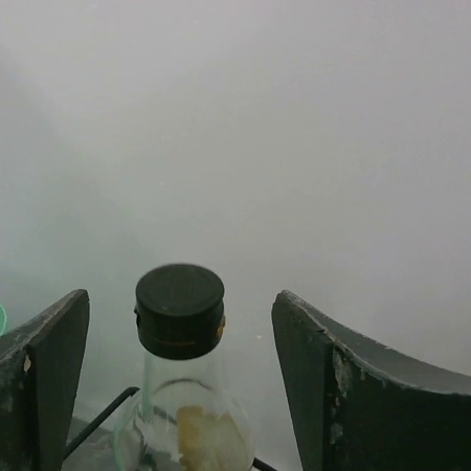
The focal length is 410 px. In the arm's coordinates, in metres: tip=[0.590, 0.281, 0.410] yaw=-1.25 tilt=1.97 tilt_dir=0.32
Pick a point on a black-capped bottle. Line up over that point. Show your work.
Black-capped bottle: pixel (181, 436)
Going straight down, the gripper lands at: (179, 301)
Offset right in the picture ~ 0.000 m
Offset up in the picture ~ -0.015 m
Picture right, in the arm's axes = (cos(yaw), sin(yaw)) = (cos(-1.25), sin(-1.25)) = (0.315, -0.949)
Picture up, in the arm's axes = (-sin(yaw), cos(yaw)) = (0.949, 0.315)
Move = offset right * picture right + offset up * picture up = 0.000 * (0.315, -0.949) + (-0.015) * (0.949, 0.315) = (-0.014, -0.005) m
New position = tip + move = (0.590, 0.281) + (-0.014, -0.005) = (0.576, 0.276) m
Distance to move = sqrt((-0.014)**2 + (-0.005)**2) = 0.015 m
Lined up before moving (within 0.02 m)? 0.015 < 0.02, so yes
